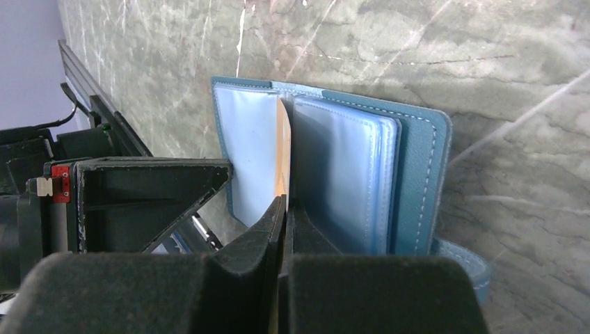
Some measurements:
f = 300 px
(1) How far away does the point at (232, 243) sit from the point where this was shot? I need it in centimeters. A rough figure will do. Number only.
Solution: 9
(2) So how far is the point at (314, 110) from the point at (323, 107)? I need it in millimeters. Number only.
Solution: 6
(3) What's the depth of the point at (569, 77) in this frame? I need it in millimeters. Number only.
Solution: 76
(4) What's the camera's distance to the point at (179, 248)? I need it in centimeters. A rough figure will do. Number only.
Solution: 34
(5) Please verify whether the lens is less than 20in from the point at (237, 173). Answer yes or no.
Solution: Yes
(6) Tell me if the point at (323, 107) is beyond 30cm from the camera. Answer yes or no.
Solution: No
